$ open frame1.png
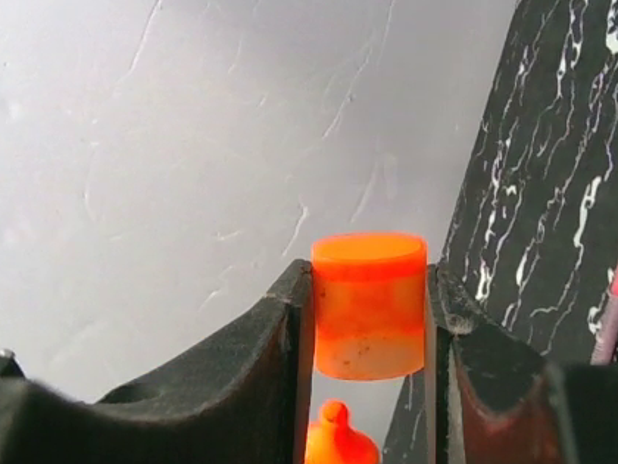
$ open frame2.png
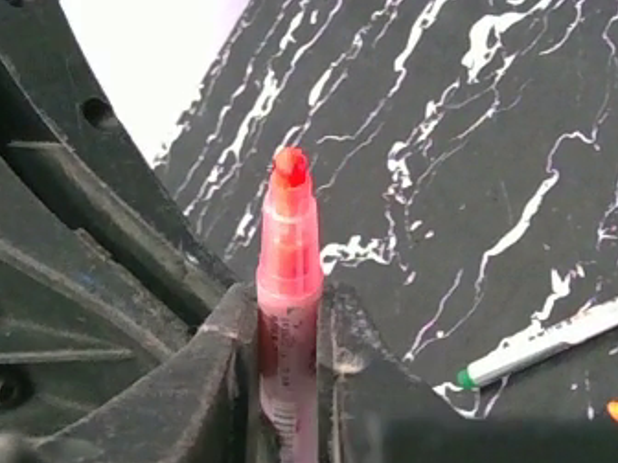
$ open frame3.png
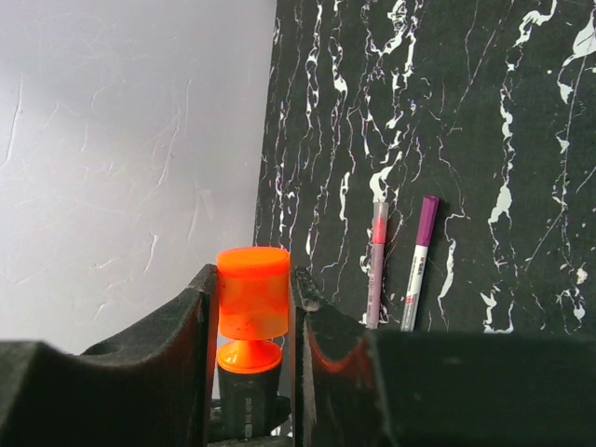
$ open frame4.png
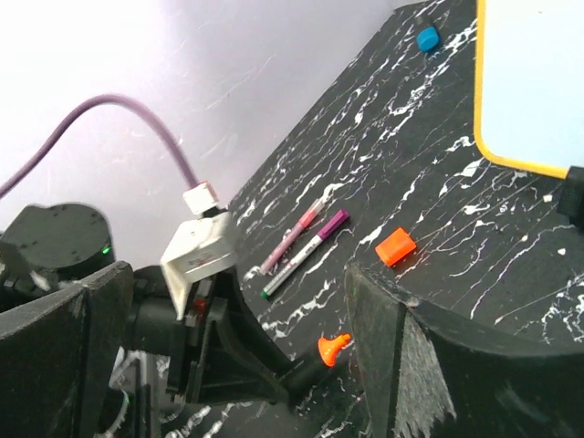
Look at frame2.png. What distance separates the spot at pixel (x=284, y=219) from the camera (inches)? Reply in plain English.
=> The spot at pixel (x=284, y=219) sits about 4.8 in away.
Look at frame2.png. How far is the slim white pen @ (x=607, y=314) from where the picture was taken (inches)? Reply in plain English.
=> The depth is 12.1 in.
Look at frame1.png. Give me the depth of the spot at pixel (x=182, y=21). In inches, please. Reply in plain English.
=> It's roughly 23.3 in from the lens.
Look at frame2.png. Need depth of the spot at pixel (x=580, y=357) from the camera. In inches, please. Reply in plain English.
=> About 12.5 in from the camera.
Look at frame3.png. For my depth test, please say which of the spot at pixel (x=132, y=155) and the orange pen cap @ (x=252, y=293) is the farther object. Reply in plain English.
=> The spot at pixel (x=132, y=155).
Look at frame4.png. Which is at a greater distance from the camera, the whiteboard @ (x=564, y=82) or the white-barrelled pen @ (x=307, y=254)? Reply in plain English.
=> I'd go with the white-barrelled pen.
